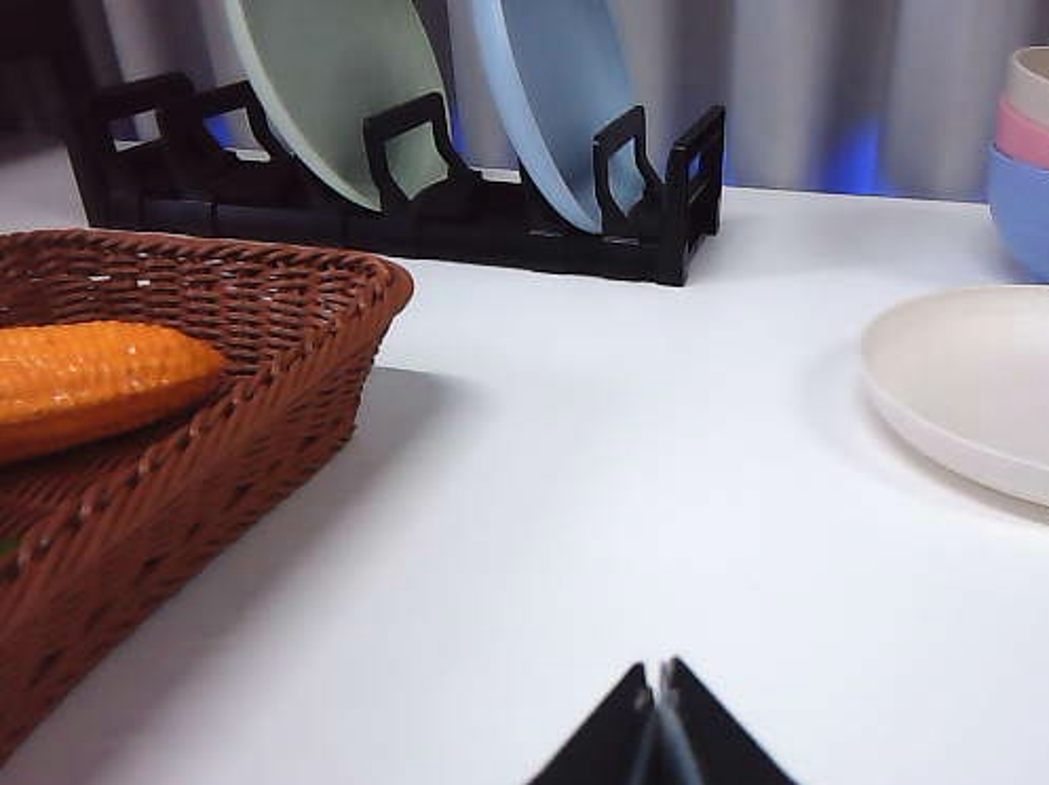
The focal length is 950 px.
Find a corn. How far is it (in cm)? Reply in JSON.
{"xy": [83, 380], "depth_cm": 34.1}
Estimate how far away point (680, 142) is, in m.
0.553
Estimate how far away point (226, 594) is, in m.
0.318
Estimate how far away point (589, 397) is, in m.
0.451
